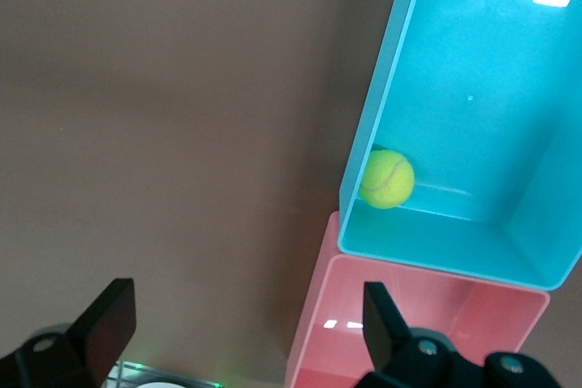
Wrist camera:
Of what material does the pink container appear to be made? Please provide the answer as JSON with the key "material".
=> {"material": "plastic"}
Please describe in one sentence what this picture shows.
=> The picture shows a blue bin holding a yellow-green tennis ball beside a pink bin on a brownish-grey surface, with the dark fingers of a gripper visible along the lower edge.
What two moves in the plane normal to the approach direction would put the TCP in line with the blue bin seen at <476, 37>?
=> Right by 8.8 in; up by 5.8 in
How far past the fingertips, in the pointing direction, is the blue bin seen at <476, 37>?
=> 10.3 in
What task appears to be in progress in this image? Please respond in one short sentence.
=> A gripper appears to be moving an object into or out of a container.
